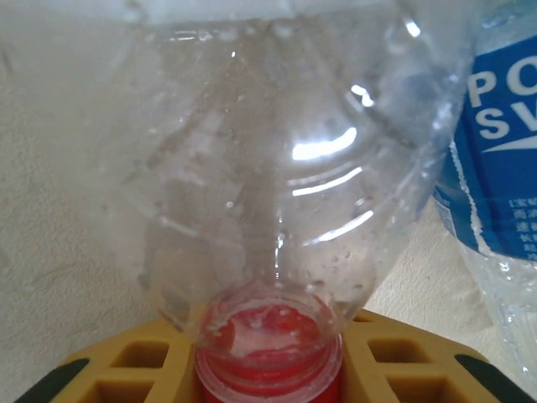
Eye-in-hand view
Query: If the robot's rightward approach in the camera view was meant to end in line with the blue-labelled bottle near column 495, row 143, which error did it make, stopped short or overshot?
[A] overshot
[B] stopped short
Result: B
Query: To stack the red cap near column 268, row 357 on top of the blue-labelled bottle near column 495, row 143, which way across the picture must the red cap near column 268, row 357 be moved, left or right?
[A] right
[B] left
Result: A
